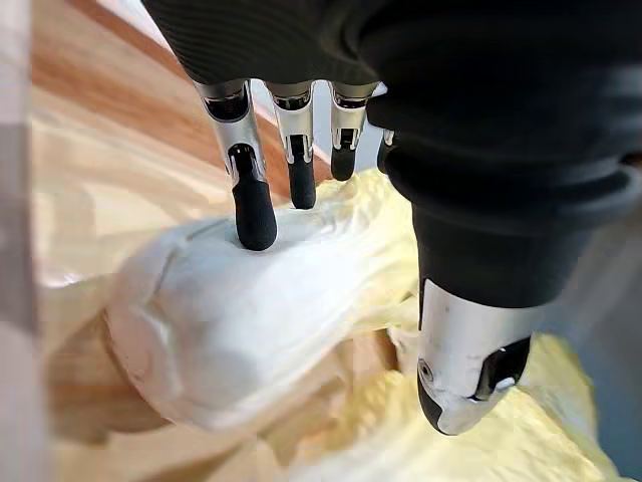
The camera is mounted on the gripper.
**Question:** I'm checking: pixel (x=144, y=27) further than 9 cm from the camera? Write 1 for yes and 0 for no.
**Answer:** 1

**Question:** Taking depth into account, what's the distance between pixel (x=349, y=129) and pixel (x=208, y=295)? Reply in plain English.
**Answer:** approx 10.6 cm

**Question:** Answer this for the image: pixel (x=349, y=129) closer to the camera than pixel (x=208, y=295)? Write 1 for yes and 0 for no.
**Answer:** 0

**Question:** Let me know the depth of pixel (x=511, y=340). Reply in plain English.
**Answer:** Around 7.1 cm.

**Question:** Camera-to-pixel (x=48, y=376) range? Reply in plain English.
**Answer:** Approximately 10.8 cm.

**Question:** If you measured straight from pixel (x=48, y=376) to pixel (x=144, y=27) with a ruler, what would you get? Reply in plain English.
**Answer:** Roughly 15.9 cm.

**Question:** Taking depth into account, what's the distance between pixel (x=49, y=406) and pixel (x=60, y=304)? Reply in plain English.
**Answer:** ~3.7 cm

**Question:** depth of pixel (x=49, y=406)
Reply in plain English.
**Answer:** I'd estimate 10.5 cm.

